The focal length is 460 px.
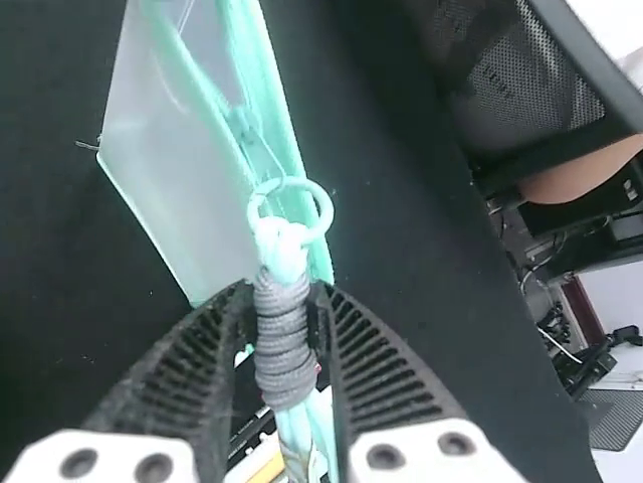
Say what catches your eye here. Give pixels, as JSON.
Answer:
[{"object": "zipper pull cord", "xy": [281, 337]}]

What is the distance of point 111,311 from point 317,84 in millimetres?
281

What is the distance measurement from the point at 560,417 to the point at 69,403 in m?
0.446

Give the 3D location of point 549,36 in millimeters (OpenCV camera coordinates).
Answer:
(237, -200, 464)

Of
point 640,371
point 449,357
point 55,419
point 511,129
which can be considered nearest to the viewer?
point 55,419

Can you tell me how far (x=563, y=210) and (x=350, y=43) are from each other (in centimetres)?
117.7

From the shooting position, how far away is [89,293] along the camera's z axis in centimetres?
29.2

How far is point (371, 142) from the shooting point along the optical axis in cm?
45.6

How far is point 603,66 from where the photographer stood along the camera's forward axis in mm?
429

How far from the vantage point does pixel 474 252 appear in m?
0.480

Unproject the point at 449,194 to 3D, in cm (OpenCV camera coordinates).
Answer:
(14.5, -4.3, 49.0)

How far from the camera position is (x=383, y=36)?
1.698 ft

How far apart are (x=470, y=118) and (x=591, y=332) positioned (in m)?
1.123

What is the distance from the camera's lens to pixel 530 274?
1451 mm

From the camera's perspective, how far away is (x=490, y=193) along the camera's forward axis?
661 mm

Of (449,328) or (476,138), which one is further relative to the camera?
(476,138)

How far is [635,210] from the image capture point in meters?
1.288

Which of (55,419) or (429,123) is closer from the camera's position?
(55,419)
